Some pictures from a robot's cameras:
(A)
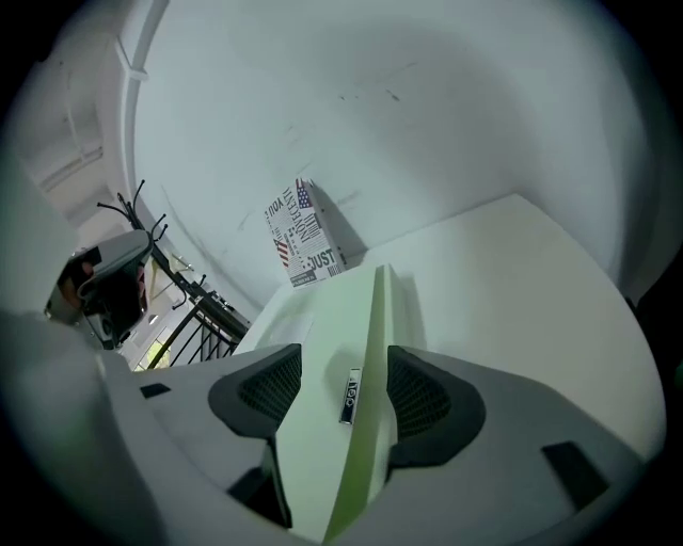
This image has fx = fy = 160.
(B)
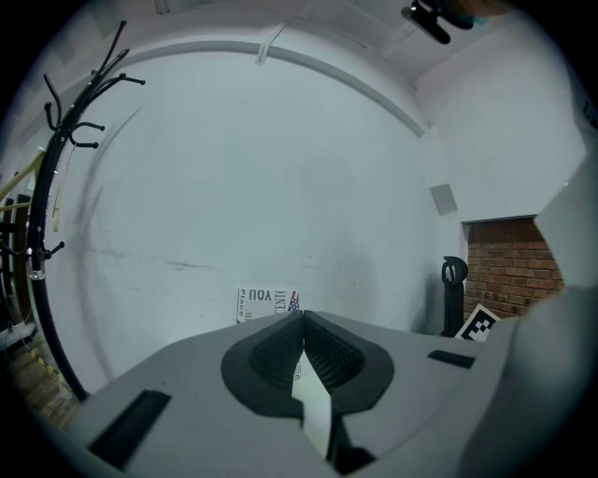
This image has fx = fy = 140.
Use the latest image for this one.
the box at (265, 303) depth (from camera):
360 mm
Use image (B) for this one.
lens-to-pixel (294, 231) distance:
445 mm
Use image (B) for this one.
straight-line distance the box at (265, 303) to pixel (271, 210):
274 mm
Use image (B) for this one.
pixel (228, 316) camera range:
362 mm
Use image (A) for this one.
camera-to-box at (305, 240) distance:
360 mm
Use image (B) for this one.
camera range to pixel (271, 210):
424 mm
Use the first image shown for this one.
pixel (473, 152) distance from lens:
205 mm
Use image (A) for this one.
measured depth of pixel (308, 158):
314 mm
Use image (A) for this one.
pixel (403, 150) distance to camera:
251 mm
